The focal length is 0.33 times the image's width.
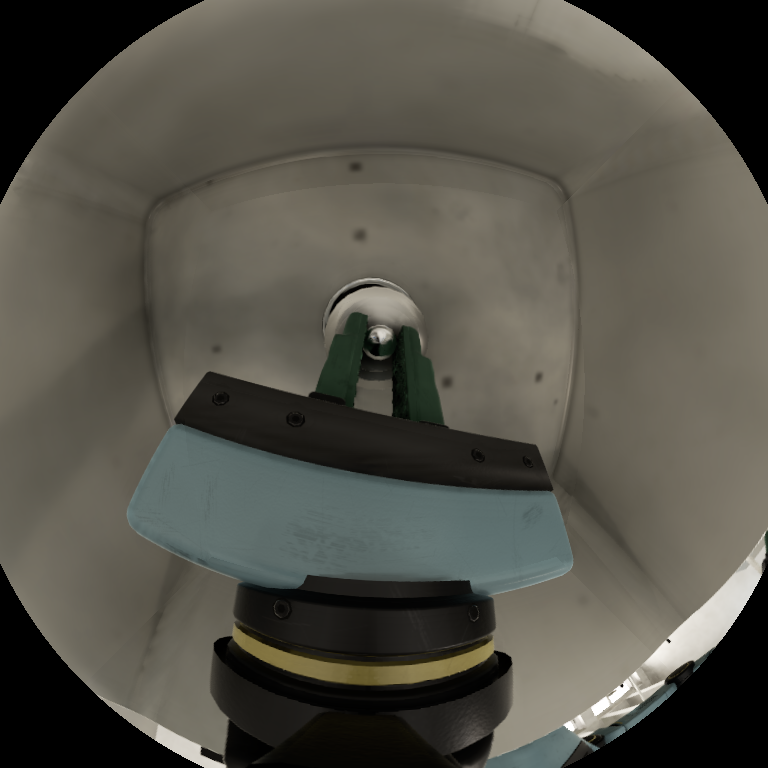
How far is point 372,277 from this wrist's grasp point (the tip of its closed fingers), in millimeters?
95

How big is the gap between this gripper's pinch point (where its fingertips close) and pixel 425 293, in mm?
103

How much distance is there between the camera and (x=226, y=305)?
0.207 metres

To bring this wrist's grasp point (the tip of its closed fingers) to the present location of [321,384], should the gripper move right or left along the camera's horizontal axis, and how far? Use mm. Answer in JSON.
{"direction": "left", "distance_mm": 20}

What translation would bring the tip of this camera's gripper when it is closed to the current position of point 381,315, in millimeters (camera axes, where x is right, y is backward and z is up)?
(0, -4, 13)

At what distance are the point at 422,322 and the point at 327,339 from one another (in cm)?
6.2

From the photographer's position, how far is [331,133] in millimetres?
147

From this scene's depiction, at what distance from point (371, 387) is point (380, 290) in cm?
6.3

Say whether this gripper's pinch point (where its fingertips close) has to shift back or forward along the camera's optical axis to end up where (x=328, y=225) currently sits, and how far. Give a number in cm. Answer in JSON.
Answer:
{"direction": "forward", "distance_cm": 4.9}

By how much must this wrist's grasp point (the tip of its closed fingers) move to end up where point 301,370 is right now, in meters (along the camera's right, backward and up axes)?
(-0.076, -0.084, -0.017)

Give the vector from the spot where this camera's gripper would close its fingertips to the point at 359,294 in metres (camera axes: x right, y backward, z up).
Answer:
(-0.013, -0.001, 0.026)

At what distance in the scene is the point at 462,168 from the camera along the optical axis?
191 mm

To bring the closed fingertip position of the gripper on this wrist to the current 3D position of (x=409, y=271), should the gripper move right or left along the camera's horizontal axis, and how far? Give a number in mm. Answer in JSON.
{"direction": "right", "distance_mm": 25}

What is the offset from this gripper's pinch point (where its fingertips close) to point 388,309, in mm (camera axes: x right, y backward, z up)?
(5, -4, 16)

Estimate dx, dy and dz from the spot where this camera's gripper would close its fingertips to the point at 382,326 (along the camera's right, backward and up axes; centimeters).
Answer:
(0.1, 0.9, 0.2)

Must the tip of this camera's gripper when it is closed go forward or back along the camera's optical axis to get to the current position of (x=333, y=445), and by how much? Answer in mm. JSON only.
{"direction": "back", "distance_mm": 93}

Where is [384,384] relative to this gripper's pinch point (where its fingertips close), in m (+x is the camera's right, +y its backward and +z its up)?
(0.002, -0.019, -0.030)

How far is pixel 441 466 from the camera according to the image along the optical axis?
0.201ft

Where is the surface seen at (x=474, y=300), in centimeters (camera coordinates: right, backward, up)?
(8.9, -23.3, 8.3)

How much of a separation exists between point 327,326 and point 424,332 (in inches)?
2.45
